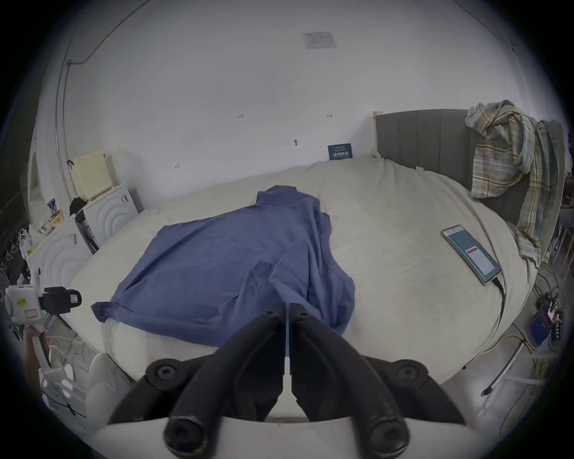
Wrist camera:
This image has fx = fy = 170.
range to the spot at column 333, row 161	41.7 inches
camera depth of the spot at column 224, row 137	42.1 inches
which nearer the spot at column 228, row 137 vs the spot at column 141, row 190	The spot at column 228, row 137
the spot at column 272, row 121 distance from viewpoint	40.1 inches
the spot at column 157, row 152 vs the spot at column 399, row 106 closest	The spot at column 399, row 106
